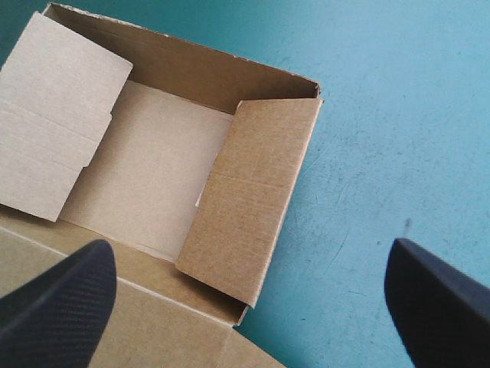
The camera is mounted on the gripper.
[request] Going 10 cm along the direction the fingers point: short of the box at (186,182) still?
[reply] yes
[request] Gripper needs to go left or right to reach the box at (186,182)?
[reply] left
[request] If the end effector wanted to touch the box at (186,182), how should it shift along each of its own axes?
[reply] 6.5 cm left, then 8.7 cm down, then 27.2 cm forward
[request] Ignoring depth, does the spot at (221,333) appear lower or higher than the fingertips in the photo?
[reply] lower
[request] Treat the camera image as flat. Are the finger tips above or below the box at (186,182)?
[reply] below
